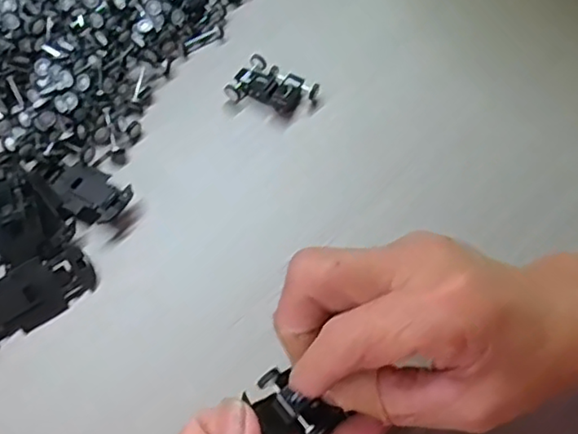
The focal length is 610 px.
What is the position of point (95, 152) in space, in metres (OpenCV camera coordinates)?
(-0.111, -0.037, 0.344)

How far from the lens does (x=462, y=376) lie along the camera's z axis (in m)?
0.217

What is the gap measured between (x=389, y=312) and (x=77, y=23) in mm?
264

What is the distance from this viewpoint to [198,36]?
0.383 meters

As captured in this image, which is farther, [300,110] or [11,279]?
[300,110]

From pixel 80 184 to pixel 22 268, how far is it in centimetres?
5.5

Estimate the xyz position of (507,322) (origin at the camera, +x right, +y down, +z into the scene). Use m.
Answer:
(0.073, 0.035, 0.208)

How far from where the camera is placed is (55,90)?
0.331m

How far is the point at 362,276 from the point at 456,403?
5.6cm

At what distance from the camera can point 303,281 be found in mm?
219

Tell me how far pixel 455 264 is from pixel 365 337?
0.039 m

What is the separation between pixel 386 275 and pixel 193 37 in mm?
236

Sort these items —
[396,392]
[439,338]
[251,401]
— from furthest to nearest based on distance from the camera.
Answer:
[251,401], [396,392], [439,338]

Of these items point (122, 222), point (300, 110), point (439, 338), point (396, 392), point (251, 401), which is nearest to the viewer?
point (439, 338)

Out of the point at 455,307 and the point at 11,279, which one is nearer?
the point at 455,307

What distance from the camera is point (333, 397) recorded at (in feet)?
0.774

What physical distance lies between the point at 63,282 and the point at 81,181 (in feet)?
0.189

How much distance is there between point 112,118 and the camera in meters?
0.351

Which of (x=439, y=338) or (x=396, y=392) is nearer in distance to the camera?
(x=439, y=338)

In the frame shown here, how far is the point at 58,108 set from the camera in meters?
0.328

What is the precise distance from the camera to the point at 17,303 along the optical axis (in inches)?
11.72

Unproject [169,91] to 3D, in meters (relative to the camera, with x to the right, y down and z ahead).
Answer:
(-0.075, -0.078, 0.376)

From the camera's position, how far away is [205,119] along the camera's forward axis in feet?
1.214
